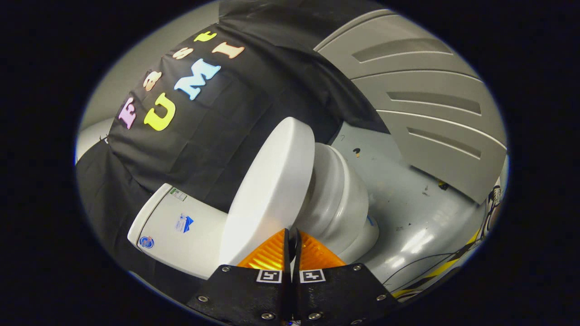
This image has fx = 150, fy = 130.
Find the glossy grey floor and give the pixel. (408, 204)
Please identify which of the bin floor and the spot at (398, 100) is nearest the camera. no bin floor in view
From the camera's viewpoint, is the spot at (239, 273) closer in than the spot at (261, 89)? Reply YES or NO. YES
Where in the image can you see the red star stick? not in view
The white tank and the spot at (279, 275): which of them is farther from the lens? white tank
